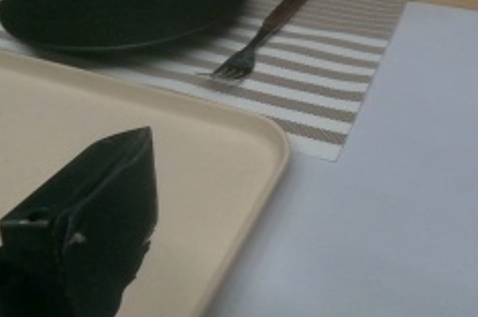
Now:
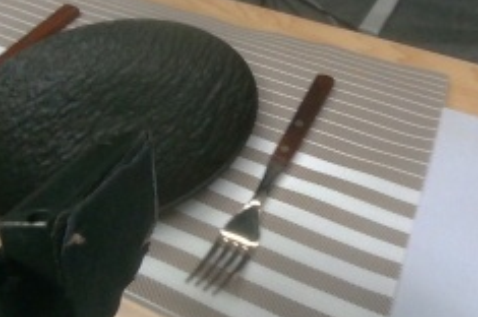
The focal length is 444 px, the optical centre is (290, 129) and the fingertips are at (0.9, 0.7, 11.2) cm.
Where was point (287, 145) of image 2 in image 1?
[275, 15]
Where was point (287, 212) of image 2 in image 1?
[275, 53]
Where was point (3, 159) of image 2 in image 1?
[42, 27]
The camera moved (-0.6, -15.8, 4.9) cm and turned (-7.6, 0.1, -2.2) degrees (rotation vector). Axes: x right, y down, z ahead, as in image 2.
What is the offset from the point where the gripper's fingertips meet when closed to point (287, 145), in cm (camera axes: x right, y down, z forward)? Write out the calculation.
In image 1: (275, 15)
Lens distortion: small
Without the rotation = (275, 15) rotated by (7.6, -0.1, 2.2) degrees = (279, -51)
Disparity in y = -51 - 145 = -196 px
Pixels from centre = -51 - 129 = -180 px
Depth = (focal length * move down - pixels from centre * move ahead) / disparity = (444 * (-15.8) - (-180) * 4.9) / (-196) = (-7015.2 - (-882)) / (-196) = -6133.2 / (-196) = 31.3 cm
Right of the camera = (x - centre x) * depth / focal length = (287 - 290) * 31.3 / 444 = -0.2 cm
Down from the camera = (y - centre y) * depth / focal length = (145 - 129) * 31.3 / 444 = 1.1 cm
From the fingertips = (right, down, depth) - fingertips = (-0.2, 1.1, 31.3) - (0.9, 0.7, 11.2) = (-1.1, 0.4, 20.1) cm
Between the fingers? no
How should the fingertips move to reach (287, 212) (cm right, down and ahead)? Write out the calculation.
In image 1: (275, 53)
Lens distortion: small
Without the rotation = (275, 53) rotated by (7.6, -0.1, 2.2) degrees = (278, -10)
Disparity in y = -10 - 212 = -222 px
Pixels from centre = -10 - 129 = -139 px
Depth = (focal length * move down - pixels from centre * move ahead) / disparity = (444 * (-15.8) - (-139) * 4.9) / (-222) = (-7015.2 - (-681.1)) / (-222) = -6334.1 / (-222) = 28.5 cm
Right of the camera = (x - centre x) * depth / focal length = (287 - 290) * 28.5 / 444 = -0.2 cm
Down from the camera = (y - centre y) * depth / focal length = (212 - 129) * 28.5 / 444 = 5.3 cm
From the fingertips = (right, down, depth) - fingertips = (-0.2, 5.3, 28.5) - (0.9, 0.7, 11.2) = (-1.1, 4.6, 17.3) cm
Between the fingers? no
